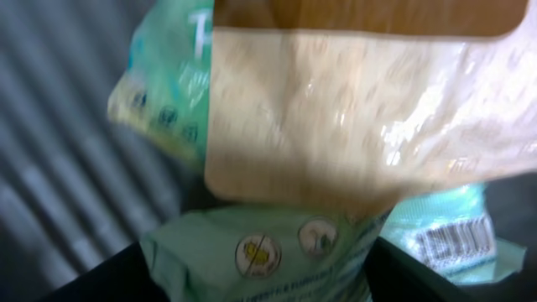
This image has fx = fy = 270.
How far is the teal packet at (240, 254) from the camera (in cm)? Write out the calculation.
True size: about 6.4 cm
Edges: (144, 254), (367, 254)
Apparent size = 367 - 144 = 223 px
Depth = focal length * true size / apparent size = 270 * 6.4 / 223 = 7.7 cm
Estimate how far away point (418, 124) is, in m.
0.063
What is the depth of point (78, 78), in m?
0.098
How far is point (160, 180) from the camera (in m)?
0.106
